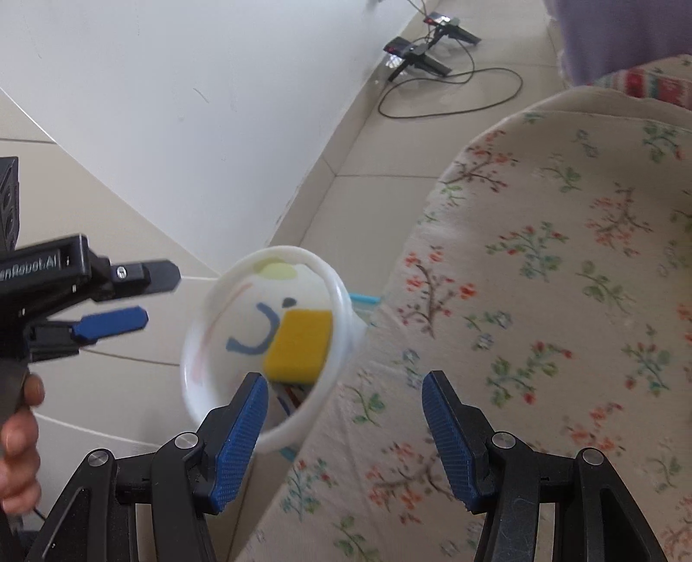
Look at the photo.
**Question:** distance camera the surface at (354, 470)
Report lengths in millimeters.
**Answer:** The camera is 157 mm from the surface at (354, 470).

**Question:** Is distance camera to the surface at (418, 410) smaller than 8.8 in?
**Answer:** yes

